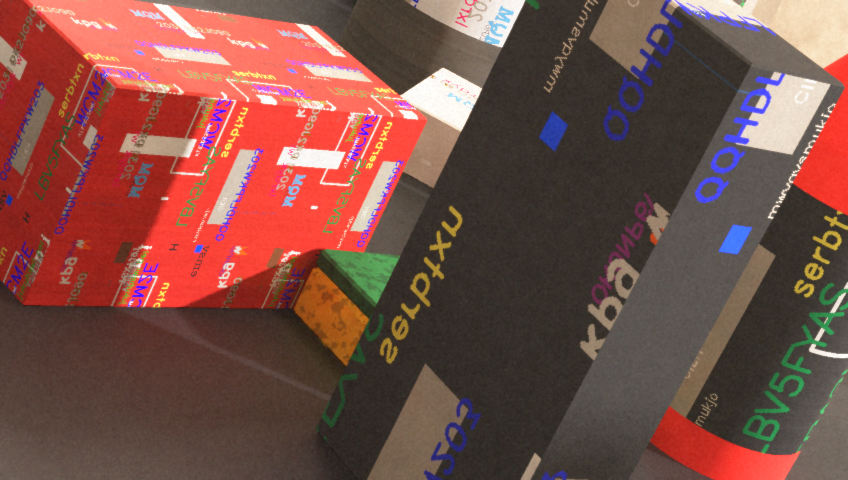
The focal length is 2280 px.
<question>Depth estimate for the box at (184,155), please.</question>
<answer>678 mm</answer>
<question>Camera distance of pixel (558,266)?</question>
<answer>611 mm</answer>
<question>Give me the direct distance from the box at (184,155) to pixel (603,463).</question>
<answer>157 mm</answer>
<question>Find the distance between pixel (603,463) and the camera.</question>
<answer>626 mm</answer>
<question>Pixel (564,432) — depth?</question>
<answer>608 mm</answer>
